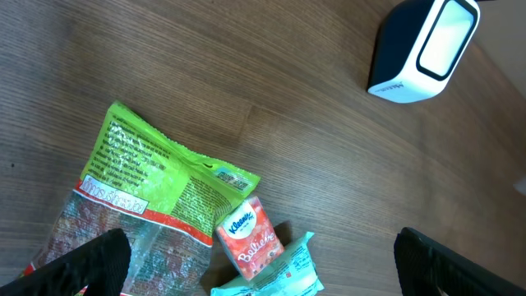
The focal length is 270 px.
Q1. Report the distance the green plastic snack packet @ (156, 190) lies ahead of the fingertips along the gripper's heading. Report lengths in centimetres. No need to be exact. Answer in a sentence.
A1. Only counting the approach direction, the green plastic snack packet @ (156, 190) is forward of the fingertip plane by 10cm.

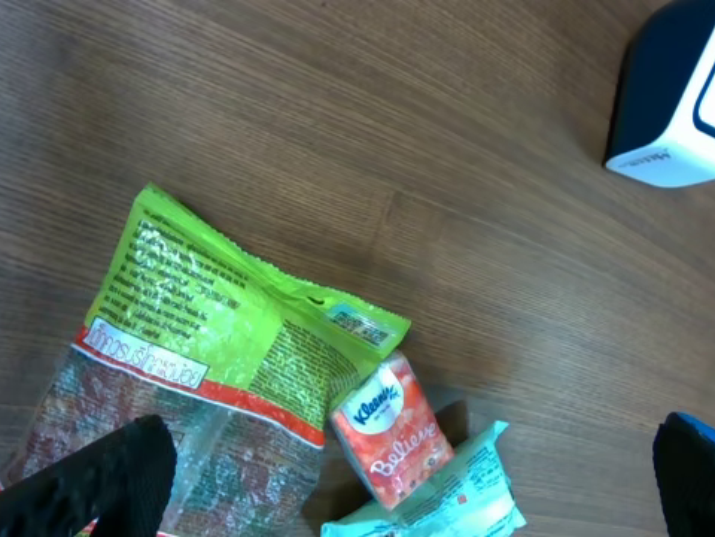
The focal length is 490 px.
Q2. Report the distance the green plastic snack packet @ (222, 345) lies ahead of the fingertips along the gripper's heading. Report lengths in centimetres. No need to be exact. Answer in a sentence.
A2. Only counting the approach direction, the green plastic snack packet @ (222, 345) is forward of the fingertip plane by 10cm.

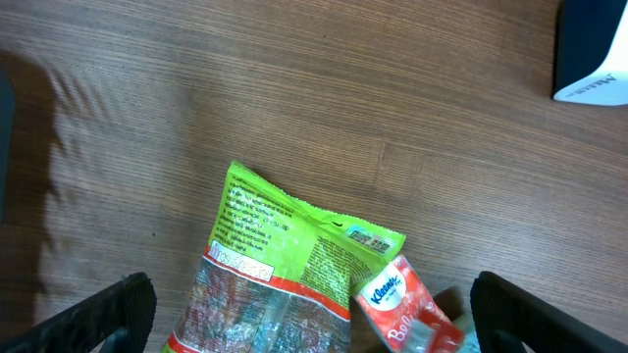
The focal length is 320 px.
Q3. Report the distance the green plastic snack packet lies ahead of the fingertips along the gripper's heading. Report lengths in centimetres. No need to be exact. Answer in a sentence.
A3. Only counting the approach direction, the green plastic snack packet is forward of the fingertip plane by 10cm.

